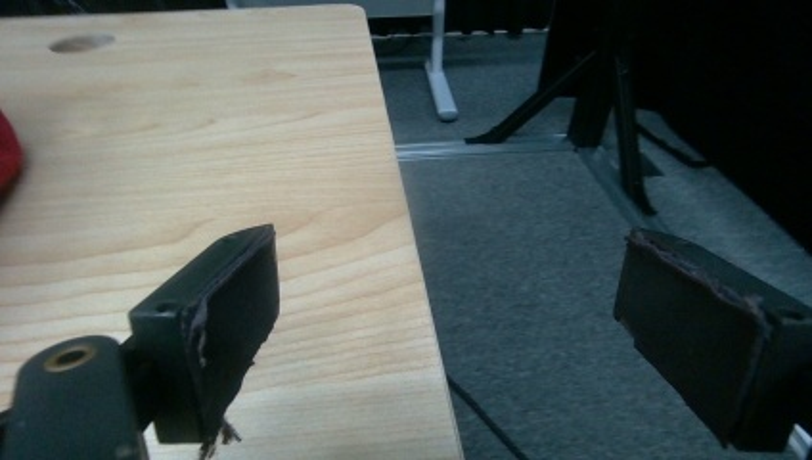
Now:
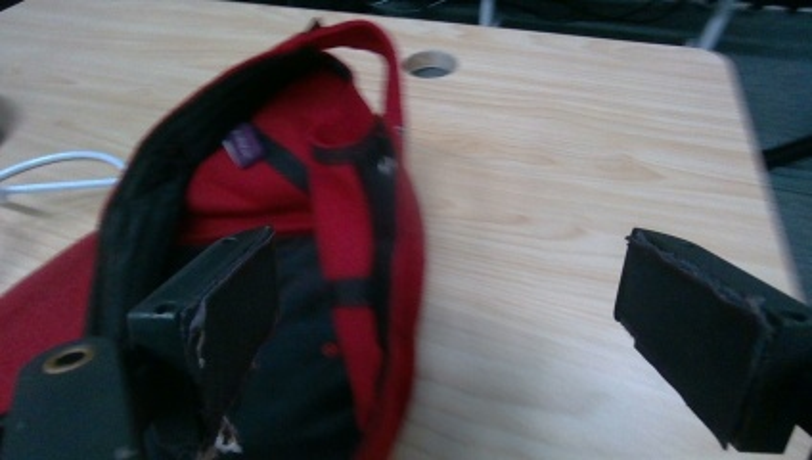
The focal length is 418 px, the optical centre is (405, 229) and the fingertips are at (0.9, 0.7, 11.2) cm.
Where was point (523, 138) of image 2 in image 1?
[170, 75]
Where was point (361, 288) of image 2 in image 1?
out of view
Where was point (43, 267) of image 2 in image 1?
out of view
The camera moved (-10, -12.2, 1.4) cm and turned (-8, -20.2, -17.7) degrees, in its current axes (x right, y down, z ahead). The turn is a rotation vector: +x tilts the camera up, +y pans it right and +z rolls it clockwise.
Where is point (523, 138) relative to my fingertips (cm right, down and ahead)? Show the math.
In image 1: (170, 75)
Lens distortion: small
Corrected for the turn = (170, 75) rotated by (8, 20.2, 17.7) degrees = (388, -16)
Shift in y = -16 - 138 = -154 px
Pixels from centre = -16 - 229 = -245 px
Depth = (focal length · move down - pixels from centre · move ahead) / shift = (418 · (-12.2) - (-245) · 1.4) / (-154) = (-5099.6 - (-343)) / (-154) = -4756.6 / (-154) = 30.9 cm
Right of the camera = (x - centre x) · depth / focal length = (523 - 405) · 30.9 / 418 = 8.7 cm
Down from the camera = (y - centre y) · depth / focal length = (138 - 229) · 30.9 / 418 = -6.7 cm
Offset = (right, down, depth) - fingertips = (8.7, -6.7, 30.9) - (0.9, 0.7, 11.2) = (7.8, -7.4, 19.7) cm
Is that point where the fingertips would close? no
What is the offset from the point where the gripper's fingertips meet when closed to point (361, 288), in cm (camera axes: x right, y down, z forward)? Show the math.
In image 1: out of view, so can't triangulate
Depth by eye ≈ 20.0 cm
Right of the camera = (x - centre x) · depth / focal length = (361 - 405) · 20.0 / 418 = -2.1 cm
Down from the camera = (y - centre y) · depth / focal length = (288 - 229) · 20.0 / 418 = 2.8 cm
Offset = (right, down, depth) - fingertips = (-2.1, 2.8, 20.0) - (0.9, 0.7, 11.2) = (-3.0, 2.1, 8.8) cm
Is that point where the fingertips would close? no
